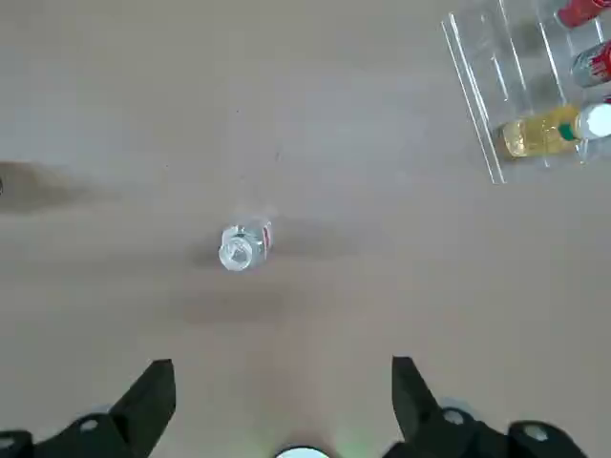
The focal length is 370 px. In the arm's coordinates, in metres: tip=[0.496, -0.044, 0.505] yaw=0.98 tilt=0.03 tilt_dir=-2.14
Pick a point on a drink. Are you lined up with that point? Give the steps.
Drink: at (244, 245)
Going straight down, the gripper lands at: (310, 228)
Offset right in the image ≈ -0.079 m
Offset up in the image ≈ -0.001 m
Image right, in the arm's axes = (cos(yaw), sin(yaw)) = (cos(0.98), sin(0.98)) = (0.557, 0.830)
Image up, in the arm's axes = (-sin(yaw), cos(yaw)) = (-0.830, 0.557)
Move = offset right × image right + offset up × image up = -0.079 × (0.557, 0.830) + (-0.001) × (-0.830, 0.557) = (-0.043, -0.066) m
Target = tip + move = (0.496, -0.044) + (-0.043, -0.066) = (0.453, -0.110) m
Distance to move = √((-0.043)² + (-0.066)²) = 0.079 m
Lined up (within 0.02 m)? 0.079 ≥ 0.02, so no
